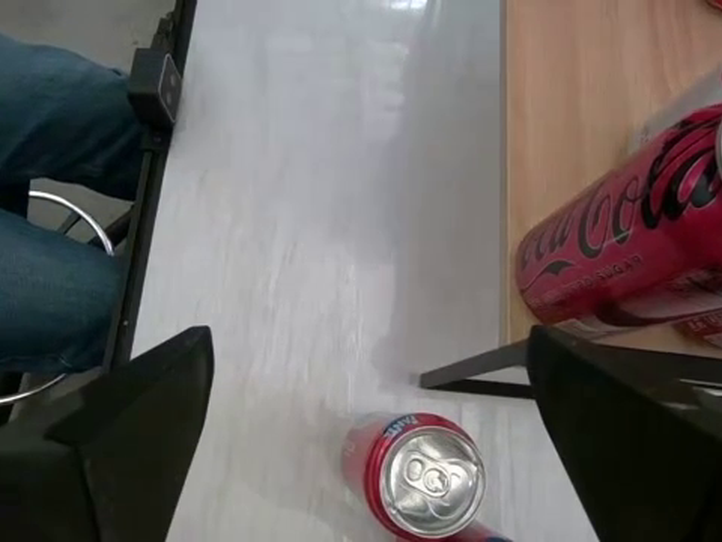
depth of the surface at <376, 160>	43.2 cm
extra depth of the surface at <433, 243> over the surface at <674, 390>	34.3 cm
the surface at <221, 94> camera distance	42.7 cm
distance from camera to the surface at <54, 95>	50.6 cm
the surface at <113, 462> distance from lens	6.4 cm
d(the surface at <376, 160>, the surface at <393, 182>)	2.6 cm
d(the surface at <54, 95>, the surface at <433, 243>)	43.8 cm
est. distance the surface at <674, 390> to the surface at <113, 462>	8.1 cm
